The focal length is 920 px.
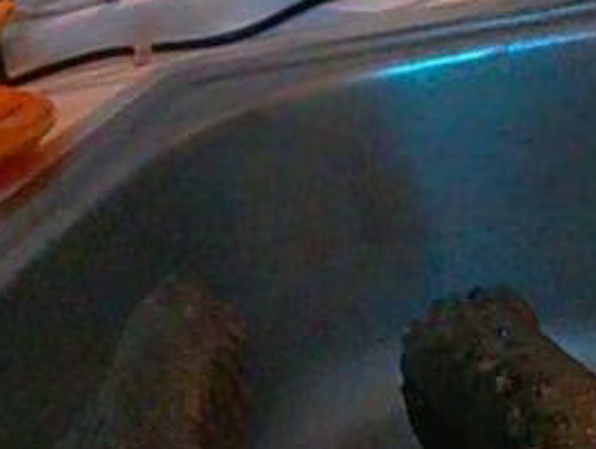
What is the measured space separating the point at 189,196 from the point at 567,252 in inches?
6.69

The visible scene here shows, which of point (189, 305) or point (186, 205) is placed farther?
point (186, 205)

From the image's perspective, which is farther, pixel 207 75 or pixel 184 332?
pixel 207 75

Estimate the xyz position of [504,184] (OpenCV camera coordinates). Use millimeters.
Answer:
(91, -17, 403)

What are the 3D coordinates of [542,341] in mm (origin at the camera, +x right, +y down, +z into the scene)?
(23, 11, 86)

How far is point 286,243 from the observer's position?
1.316 feet

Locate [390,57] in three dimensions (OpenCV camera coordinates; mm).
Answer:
(41, -74, 406)

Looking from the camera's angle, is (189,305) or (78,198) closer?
(189,305)

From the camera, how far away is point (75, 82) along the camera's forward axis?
511 mm

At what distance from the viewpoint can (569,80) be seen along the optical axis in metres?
0.38

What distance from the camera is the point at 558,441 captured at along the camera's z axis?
7.1 cm

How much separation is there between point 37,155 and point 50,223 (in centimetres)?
8.1

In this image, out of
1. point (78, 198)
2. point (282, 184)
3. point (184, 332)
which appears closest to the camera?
point (184, 332)

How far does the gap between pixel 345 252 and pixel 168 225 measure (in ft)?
0.29

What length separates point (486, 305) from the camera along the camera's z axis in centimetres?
9.3

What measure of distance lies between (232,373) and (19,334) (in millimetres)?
208

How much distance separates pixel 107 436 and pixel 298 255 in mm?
334

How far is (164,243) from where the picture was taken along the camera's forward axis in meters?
0.36

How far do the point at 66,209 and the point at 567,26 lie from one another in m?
0.22

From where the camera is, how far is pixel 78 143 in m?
0.40

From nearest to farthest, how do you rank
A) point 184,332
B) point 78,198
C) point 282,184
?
point 184,332 → point 78,198 → point 282,184

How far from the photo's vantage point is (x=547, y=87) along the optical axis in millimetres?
387

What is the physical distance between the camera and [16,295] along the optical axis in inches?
11.16
